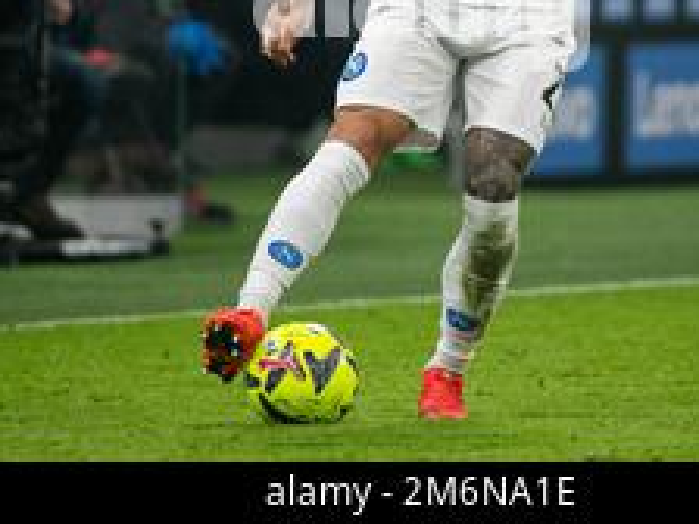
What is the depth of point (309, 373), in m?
11.219
